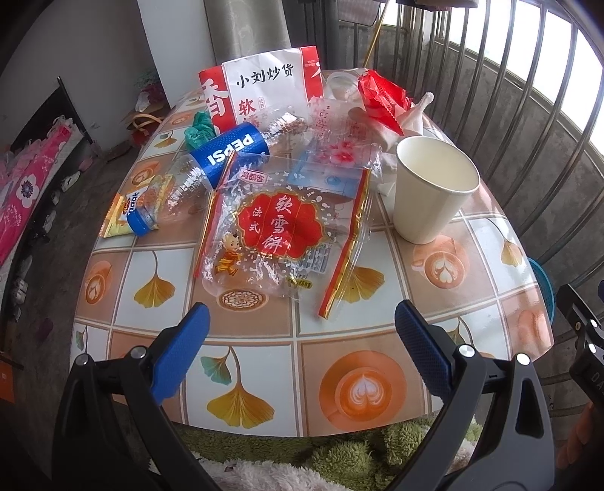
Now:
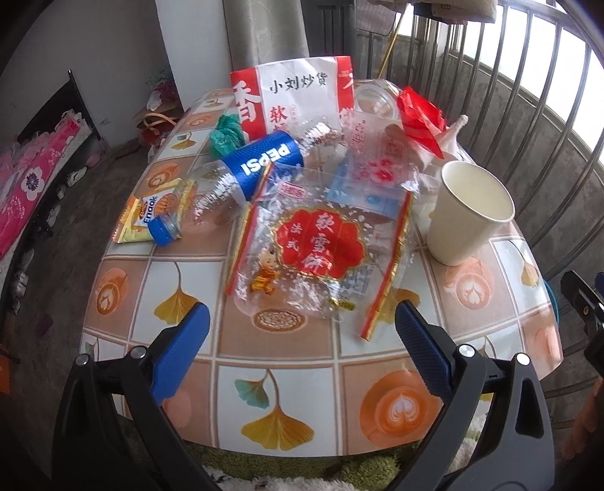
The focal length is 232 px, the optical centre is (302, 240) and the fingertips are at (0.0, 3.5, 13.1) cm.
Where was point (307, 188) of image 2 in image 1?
[267, 173]
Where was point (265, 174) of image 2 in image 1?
[228, 163]
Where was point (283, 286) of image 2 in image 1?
[245, 267]
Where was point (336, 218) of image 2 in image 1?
[294, 200]
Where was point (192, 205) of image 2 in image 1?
[167, 197]
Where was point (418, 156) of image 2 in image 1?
[381, 135]
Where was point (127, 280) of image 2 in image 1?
[111, 270]
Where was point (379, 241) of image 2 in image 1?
[338, 220]
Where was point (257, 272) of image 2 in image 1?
[220, 254]
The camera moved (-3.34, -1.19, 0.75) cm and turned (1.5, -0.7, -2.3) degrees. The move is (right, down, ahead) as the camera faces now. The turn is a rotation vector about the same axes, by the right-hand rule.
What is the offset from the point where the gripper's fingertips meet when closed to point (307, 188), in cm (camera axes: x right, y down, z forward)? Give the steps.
In image 1: (267, 173)
Lens distortion: small
With the camera's turn undone = (267, 173) rotated by (-1.5, 0.7, 2.3) degrees = (273, 178)
Shift in x = 273 - 307 = -34 px
Pixels from centre = 273 - 302 = -29 px
Depth = (focal length × move right - pixels from centre × move ahead) / shift = (232 × (-3.34) - (-29) × 0.75) / (-34) = (-774.88 - (-21.75)) / (-34) = -753.13 / (-34) = 22.2 cm
Right of the camera = (x - centre x) × depth / focal length = (307 - 302) × 22.2 / 232 = 0.5 cm
Down from the camera = (y - centre y) × depth / focal length = (188 - 240) × 22.2 / 232 = -5.0 cm
From the fingertips = (right, down, depth) - fingertips = (0.5, -5.0, 22.2) - (0.0, 3.5, 13.1) = (0.5, -8.5, 9.1) cm
Between the fingers? no
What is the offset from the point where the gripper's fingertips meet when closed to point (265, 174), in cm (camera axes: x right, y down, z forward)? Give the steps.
In image 1: (228, 163)
Lens distortion: too large to triangulate
Depth by eye ≈ 21.2 cm
Right of the camera ≈ -3.6 cm
Down from the camera ≈ -6.3 cm
From the fingertips = (right, down, depth) - fingertips = (-3.6, -6.3, 21.2) - (0.0, 3.5, 13.1) = (-3.6, -9.8, 8.1) cm
Between the fingers? no
